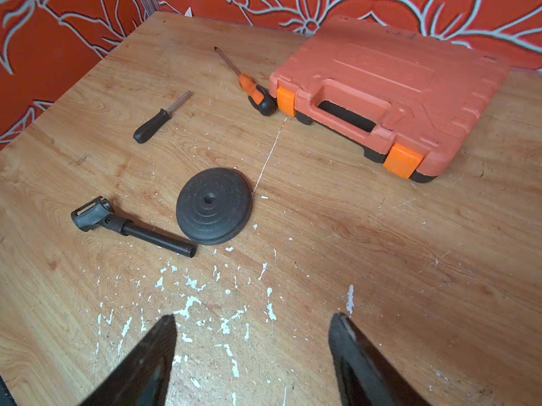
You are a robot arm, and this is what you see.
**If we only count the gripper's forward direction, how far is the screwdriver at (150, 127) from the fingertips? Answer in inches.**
Approx. 14.8 in.

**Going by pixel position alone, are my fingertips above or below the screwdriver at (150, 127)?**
The fingertips appear below the screwdriver at (150, 127) in the frame.

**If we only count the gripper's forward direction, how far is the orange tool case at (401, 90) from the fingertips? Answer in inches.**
Approx. 10.7 in.

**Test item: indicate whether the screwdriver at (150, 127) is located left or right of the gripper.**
Left!

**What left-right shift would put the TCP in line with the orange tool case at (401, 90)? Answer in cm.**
My estimate is 19.4 cm right.

